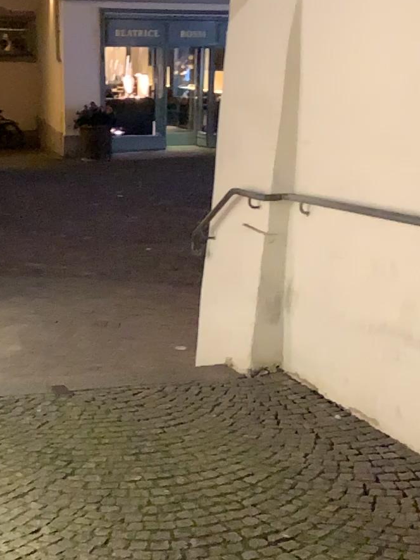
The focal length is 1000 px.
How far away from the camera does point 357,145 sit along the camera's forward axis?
13.5ft

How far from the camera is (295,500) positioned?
3.30 m

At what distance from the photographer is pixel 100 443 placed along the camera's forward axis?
151 inches

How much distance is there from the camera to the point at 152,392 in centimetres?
454

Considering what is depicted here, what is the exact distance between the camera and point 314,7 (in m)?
4.49

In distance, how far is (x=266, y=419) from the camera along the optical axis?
413cm

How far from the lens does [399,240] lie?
3.83 metres

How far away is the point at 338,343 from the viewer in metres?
4.33

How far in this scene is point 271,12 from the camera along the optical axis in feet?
15.7

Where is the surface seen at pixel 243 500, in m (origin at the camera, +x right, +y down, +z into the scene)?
(0.11, 0.73, 3.30)
